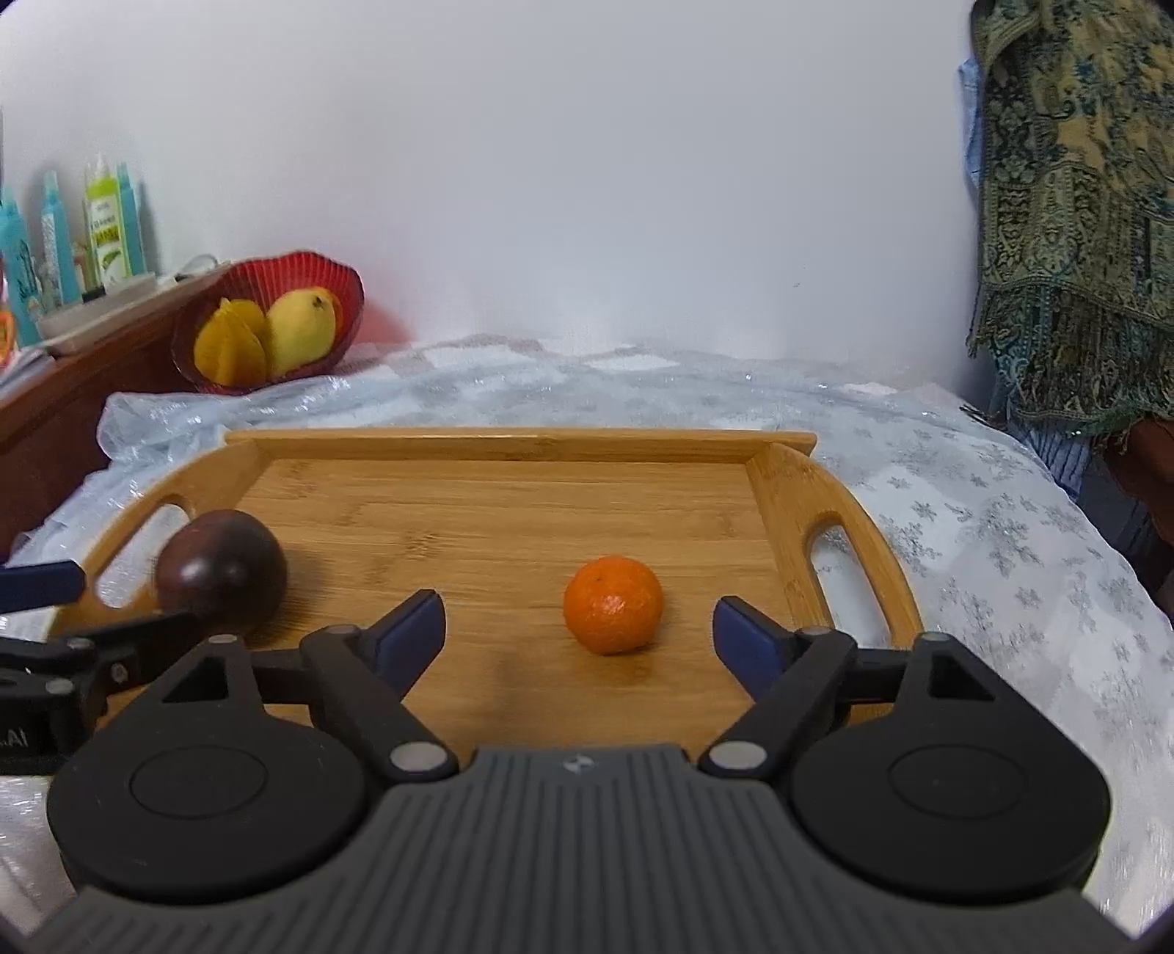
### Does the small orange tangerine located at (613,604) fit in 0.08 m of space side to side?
Yes.

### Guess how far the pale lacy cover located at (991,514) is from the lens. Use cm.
27.9 cm.

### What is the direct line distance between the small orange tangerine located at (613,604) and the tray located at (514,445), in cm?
14.7 cm.

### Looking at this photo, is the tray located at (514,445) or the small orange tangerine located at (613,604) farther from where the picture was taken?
The tray.

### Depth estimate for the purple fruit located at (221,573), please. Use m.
0.179 m.

